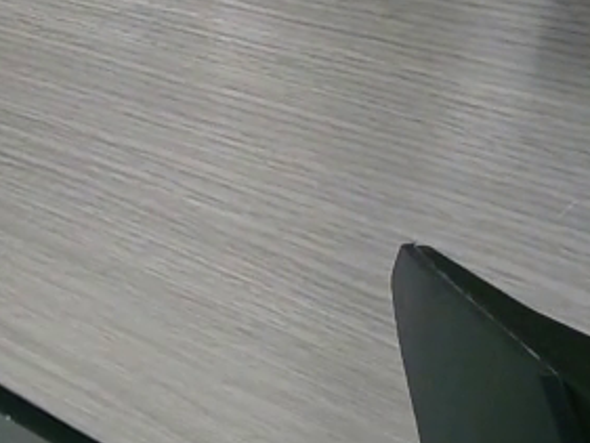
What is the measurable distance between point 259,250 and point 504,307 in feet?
0.48

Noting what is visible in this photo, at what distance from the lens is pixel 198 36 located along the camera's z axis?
0.23 meters

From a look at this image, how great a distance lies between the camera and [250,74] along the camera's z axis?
0.733ft

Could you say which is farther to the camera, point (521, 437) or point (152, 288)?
point (152, 288)

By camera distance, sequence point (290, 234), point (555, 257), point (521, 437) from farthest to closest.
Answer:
point (290, 234) > point (555, 257) > point (521, 437)

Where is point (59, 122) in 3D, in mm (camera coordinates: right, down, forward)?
(-79, -33, 269)

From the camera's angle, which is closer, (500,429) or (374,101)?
(500,429)

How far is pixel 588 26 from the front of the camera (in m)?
0.18

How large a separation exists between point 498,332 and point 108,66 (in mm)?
177

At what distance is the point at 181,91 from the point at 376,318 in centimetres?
8.7

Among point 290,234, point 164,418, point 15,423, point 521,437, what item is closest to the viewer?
point 521,437

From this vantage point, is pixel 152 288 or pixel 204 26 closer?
pixel 204 26

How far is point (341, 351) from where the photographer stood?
0.26 meters

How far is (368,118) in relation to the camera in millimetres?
213

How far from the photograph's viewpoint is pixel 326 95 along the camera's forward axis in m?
0.21

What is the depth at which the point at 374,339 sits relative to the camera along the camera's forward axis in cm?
24.7

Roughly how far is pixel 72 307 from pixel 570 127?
0.654 ft

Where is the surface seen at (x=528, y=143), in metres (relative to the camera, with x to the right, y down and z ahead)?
(0.053, -0.018, 0.196)

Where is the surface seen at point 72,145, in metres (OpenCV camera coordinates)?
(-0.075, -0.025, 0.271)

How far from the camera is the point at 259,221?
247mm

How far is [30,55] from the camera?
261 mm

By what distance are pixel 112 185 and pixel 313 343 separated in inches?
3.28

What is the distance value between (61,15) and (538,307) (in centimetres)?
16.1
